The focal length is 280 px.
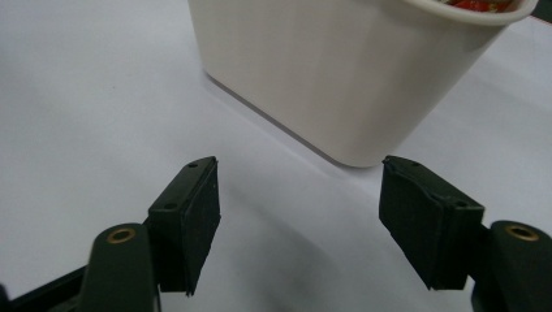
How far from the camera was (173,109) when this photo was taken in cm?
16.2

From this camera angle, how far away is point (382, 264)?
0.127m

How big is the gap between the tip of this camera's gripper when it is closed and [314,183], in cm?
3.7

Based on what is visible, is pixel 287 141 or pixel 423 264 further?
pixel 287 141

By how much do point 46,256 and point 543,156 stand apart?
0.916 ft

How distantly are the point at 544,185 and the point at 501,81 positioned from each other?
0.334 feet

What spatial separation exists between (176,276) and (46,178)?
10.5cm

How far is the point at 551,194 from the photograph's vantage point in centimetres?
16.6

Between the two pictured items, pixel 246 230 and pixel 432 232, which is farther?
pixel 246 230

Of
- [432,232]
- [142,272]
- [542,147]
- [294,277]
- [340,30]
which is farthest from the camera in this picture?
[542,147]

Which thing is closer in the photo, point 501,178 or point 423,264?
point 423,264

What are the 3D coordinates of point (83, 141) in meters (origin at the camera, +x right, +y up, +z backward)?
(-0.097, 0.007, -0.143)

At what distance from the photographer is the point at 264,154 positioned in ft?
0.502

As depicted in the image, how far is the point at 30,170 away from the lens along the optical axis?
0.426ft

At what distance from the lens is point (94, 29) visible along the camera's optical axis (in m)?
0.194

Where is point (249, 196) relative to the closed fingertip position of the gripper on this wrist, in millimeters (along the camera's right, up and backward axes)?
(-22, -13, -25)

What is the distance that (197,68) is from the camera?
0.608ft

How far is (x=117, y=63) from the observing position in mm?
178

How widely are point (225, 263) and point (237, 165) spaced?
0.160 ft

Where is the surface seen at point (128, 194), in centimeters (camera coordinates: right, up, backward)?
(-6.8, -1.8, -13.0)

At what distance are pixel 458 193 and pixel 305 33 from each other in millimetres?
74

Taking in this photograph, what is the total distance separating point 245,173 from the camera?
144mm

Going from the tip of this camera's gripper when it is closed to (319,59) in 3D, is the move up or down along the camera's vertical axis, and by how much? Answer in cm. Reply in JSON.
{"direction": "up", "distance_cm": 4.4}

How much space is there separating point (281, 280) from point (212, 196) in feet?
0.176

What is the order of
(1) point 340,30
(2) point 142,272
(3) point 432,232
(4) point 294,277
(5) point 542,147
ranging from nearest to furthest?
1. (2) point 142,272
2. (3) point 432,232
3. (1) point 340,30
4. (4) point 294,277
5. (5) point 542,147

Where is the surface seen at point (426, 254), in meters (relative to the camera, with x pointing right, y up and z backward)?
(0.040, -0.026, -0.074)

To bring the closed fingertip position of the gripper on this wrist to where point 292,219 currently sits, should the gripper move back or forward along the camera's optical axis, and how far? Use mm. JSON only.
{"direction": "forward", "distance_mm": 21}
